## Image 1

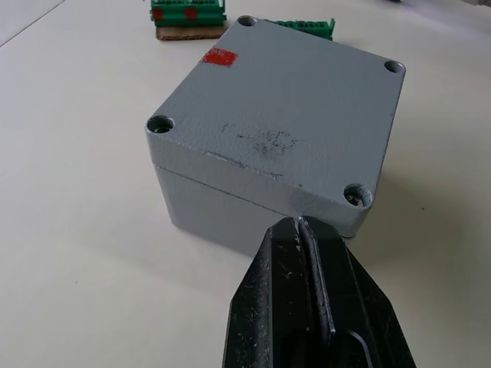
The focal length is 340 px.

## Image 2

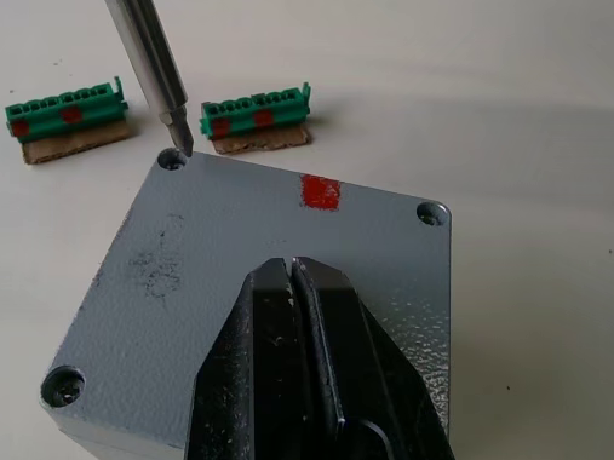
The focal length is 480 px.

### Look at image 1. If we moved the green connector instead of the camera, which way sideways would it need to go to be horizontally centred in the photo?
left

